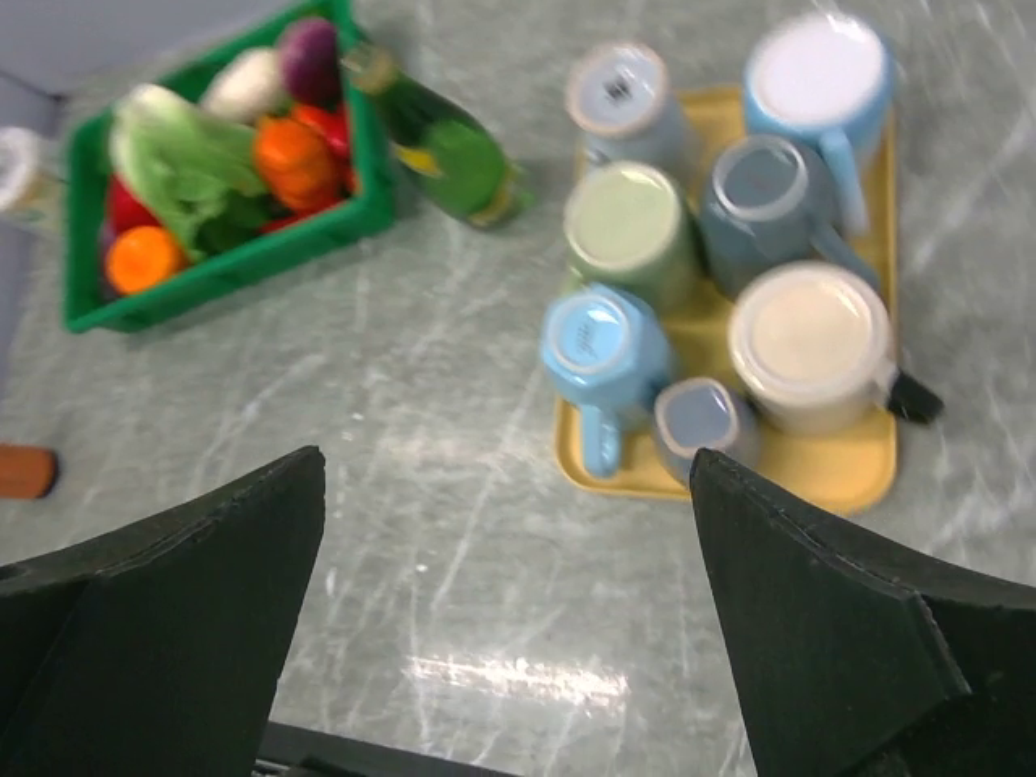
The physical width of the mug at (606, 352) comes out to 7.3 cm.
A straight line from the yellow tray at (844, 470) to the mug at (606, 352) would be 17.8 cm long.
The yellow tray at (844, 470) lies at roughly 40.2 cm from the camera.
